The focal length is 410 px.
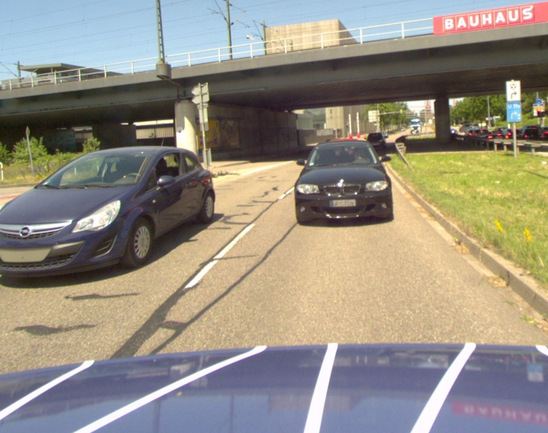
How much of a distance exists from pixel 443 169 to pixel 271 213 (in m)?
8.72

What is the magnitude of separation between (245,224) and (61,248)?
3.82 m

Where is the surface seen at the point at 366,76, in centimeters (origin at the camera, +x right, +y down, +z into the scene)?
(588, -876, 2412)

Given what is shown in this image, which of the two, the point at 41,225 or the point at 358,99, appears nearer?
the point at 41,225

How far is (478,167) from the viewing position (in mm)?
14904

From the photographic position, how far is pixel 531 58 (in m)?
19.6

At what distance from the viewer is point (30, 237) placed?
15.7ft

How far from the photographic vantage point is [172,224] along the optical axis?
636 cm

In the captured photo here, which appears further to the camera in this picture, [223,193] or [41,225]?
[223,193]

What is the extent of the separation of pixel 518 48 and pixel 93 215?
23.3 metres

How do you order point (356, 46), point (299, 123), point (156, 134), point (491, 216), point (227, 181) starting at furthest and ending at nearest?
point (156, 134)
point (299, 123)
point (356, 46)
point (227, 181)
point (491, 216)

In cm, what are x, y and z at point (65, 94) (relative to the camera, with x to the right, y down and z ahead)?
(-1667, -999, 3468)

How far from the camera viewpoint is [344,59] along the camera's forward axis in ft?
73.6

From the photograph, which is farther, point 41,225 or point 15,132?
point 15,132

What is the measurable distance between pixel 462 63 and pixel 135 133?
57.8m

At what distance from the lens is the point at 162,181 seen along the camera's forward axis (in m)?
6.82

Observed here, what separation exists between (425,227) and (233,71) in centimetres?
2216

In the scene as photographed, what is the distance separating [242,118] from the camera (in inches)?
1508

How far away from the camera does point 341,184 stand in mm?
6503

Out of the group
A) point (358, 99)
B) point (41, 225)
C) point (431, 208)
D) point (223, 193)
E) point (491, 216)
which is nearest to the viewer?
point (41, 225)

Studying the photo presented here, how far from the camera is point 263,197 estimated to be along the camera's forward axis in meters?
11.8

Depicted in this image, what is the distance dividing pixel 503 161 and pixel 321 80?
518 inches

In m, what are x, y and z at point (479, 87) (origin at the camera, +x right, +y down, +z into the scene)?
(17.58, -10.76, 31.36)
